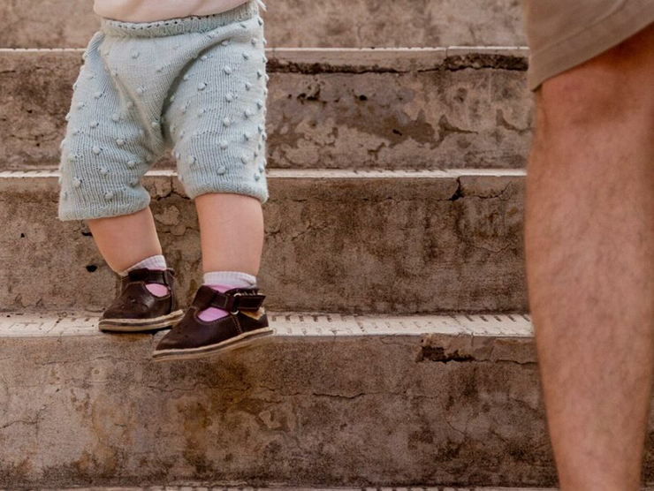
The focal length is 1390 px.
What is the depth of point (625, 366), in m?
1.120
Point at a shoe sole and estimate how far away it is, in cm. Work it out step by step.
Position in the image: (216, 348)
Opposite edges: (153, 359), (274, 333)
Apparent span = sqrt((274 - 153)^2 + (359 - 333)^2) = 124 px
Physical span ≈ 12.9 cm
Distance from the camera = focal length * physical span / apparent span = 1390 * 12.9 / 124 = 144.6 cm
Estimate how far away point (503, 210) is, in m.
1.658
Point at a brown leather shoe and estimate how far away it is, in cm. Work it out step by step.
Position in the image: (218, 329)
Opposite edges: (152, 355), (262, 304)
Apparent span = sqrt((262 - 152)^2 + (355 - 304)^2) = 121 px
Physical span ≈ 12.6 cm
Distance from the camera = focal length * physical span / apparent span = 1390 * 12.6 / 121 = 144.7 cm
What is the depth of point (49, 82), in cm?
184.8
